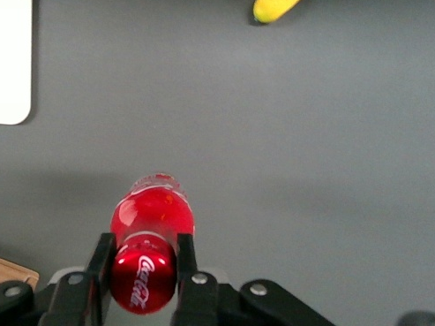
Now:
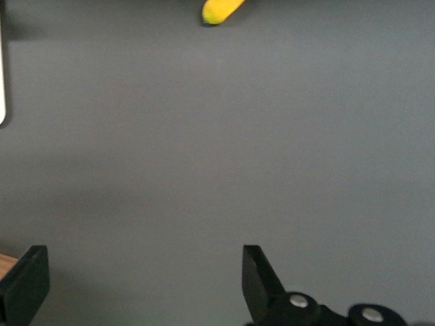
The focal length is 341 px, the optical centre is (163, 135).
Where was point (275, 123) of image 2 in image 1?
[323, 133]
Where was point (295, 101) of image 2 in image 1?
[345, 110]
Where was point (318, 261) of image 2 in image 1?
[360, 288]
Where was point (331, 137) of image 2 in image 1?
[382, 151]
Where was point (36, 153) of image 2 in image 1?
[61, 153]
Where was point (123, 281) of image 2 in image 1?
hidden
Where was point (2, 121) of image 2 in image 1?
[26, 116]
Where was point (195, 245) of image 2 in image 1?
[227, 263]
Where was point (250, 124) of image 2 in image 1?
[296, 133]
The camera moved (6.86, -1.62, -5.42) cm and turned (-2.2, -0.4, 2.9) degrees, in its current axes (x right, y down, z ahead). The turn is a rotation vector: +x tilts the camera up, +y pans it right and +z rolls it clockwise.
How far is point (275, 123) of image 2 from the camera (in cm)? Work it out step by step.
Match in image 1: (323, 133)
Lens distortion: small
Without the rotation = (323, 133) rotated by (2.2, 0.4, -2.9) degrees = (326, 112)
Shift in x = 326 - 275 = 51 px
Pixels from centre = 326 - 163 = 163 px
Depth = (focal length · move right - pixels from centre · move ahead) / shift = (341 · 6.86 - 163 · (-5.42)) / 51 = (2339.26 - (-883.46)) / 51 = 3222.72 / 51 = 63.2 cm
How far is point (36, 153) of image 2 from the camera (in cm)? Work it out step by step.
Match in image 1: (61, 153)
Lens distortion: small
Without the rotation = (61, 153) rotated by (2.2, 0.4, -2.9) degrees = (64, 145)
Shift in x = 64 - 36 = 28 px
Pixels from centre = 64 - 163 = -99 px
Depth = (focal length · move right - pixels from centre · move ahead) / shift = (341 · 6.86 - (-99) · (-5.42)) / 28 = (2339.26 - 536.58) / 28 = 1802.68 / 28 = 64.4 cm
